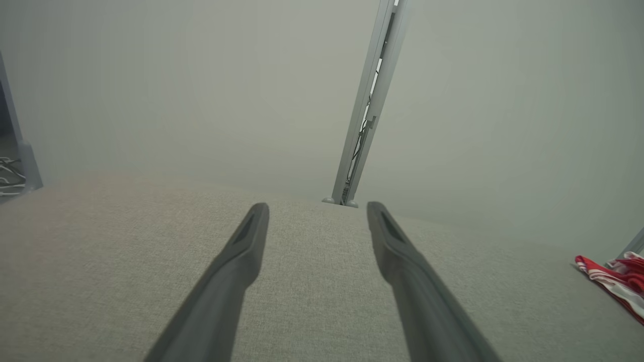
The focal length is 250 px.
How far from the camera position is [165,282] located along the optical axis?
23.0cm

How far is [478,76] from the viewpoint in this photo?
2.008 ft

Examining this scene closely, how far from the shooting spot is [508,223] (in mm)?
784

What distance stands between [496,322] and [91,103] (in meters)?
1.006

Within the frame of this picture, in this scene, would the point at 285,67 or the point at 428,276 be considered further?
the point at 285,67

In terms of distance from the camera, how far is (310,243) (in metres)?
0.327

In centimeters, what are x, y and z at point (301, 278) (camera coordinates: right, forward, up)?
(-2.1, 26.6, -9.5)

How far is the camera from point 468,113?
2.136 ft

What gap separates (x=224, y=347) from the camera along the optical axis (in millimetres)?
61

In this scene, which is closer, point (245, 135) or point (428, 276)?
point (428, 276)

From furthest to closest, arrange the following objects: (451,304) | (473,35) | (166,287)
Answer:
(473,35)
(166,287)
(451,304)

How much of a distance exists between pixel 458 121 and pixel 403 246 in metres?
0.710

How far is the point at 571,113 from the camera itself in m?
0.631

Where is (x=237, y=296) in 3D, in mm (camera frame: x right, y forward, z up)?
(-24, 71, -31)

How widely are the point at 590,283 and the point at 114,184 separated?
0.792m

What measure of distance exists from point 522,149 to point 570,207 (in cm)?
28.5

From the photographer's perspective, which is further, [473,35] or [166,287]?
[473,35]

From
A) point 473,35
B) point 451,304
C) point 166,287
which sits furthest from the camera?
point 473,35

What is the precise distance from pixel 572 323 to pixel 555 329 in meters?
0.040

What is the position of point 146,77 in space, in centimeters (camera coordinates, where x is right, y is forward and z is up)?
(-46.1, 63.1, 30.0)

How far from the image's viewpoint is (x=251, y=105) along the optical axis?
0.655 metres

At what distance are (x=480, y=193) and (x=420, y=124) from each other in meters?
0.300

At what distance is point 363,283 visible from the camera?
0.276m
